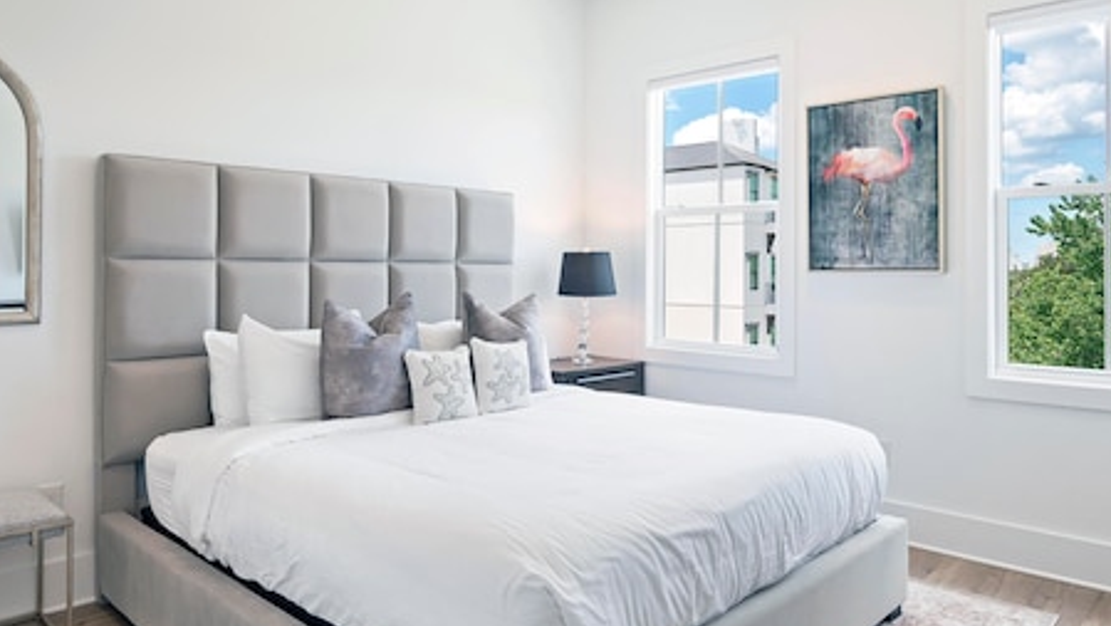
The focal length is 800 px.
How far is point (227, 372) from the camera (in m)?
3.051
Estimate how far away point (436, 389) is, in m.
3.076
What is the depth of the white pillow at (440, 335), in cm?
353.7
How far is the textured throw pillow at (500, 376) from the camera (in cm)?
328.3
